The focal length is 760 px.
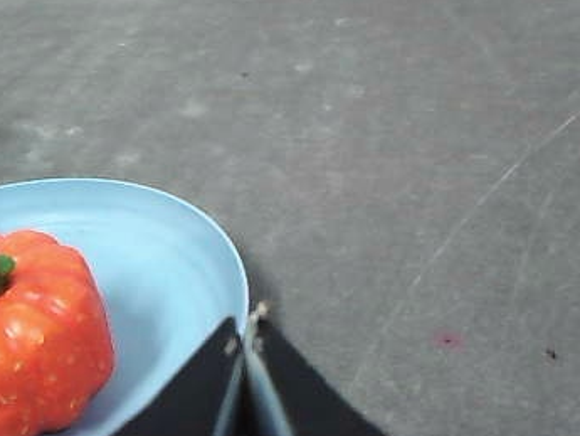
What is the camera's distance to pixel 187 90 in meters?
0.493

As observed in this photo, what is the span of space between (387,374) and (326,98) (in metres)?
0.226

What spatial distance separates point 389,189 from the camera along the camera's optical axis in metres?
0.382

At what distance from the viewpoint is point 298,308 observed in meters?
0.316

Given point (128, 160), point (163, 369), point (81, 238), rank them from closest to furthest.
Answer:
point (163, 369)
point (81, 238)
point (128, 160)

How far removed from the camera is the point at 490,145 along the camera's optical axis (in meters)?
0.407

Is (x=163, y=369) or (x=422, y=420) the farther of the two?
(x=163, y=369)

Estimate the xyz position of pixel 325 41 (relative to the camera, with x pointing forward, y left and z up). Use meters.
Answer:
(0.541, -0.025, 0.127)

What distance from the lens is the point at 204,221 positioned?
1.088 feet

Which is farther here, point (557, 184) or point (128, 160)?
point (128, 160)

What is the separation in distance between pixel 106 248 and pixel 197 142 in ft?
0.358

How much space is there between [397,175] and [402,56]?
0.484 ft

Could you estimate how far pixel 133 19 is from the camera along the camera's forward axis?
0.609 metres

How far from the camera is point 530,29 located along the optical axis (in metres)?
0.527

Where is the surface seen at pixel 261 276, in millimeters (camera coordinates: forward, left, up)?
(334, 13, -26)

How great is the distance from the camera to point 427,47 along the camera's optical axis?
1.697ft

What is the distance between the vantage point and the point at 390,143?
1.369 feet

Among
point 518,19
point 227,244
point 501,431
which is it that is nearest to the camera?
point 501,431

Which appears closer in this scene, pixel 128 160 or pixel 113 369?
pixel 113 369

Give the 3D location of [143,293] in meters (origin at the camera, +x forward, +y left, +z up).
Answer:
(0.325, 0.063, -0.033)

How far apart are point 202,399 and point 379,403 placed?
0.614ft

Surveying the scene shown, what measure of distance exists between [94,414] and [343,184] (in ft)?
0.574

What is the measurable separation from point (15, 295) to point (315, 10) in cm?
40.9
